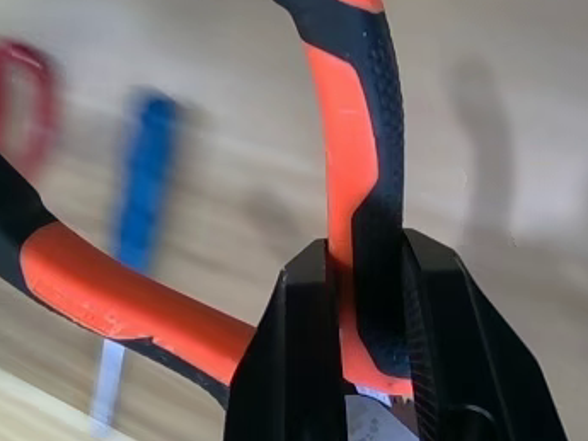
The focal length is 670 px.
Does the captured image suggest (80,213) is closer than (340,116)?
No

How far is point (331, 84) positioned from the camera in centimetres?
10.9

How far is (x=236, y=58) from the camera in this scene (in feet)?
0.923

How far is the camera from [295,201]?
10.71 inches

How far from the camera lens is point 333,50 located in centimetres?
10.5

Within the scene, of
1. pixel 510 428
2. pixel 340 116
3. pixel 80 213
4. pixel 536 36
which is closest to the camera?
pixel 510 428

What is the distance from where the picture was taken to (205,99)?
289mm

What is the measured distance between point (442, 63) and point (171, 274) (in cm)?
14.6

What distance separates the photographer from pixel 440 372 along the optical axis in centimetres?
8.7

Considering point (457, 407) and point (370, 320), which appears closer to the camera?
point (457, 407)

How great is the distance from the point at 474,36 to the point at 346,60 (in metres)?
0.148

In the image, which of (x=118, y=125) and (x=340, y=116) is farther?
(x=118, y=125)

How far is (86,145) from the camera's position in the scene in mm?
317

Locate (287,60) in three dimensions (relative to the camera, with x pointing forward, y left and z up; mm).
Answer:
(271, 2, 65)

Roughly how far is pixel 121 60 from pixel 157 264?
94mm

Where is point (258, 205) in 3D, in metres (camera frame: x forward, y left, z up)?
(0.279, 0.014, 0.006)

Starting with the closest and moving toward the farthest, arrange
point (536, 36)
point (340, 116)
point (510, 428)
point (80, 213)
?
point (510, 428)
point (340, 116)
point (536, 36)
point (80, 213)

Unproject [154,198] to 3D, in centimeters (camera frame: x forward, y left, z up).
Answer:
(30.0, 6.1, 1.0)

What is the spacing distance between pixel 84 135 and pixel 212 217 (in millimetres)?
79

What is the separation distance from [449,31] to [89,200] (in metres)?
0.179

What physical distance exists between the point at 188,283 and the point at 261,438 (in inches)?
8.48

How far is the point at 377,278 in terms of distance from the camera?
0.125 meters

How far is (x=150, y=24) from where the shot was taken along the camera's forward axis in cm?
30.0
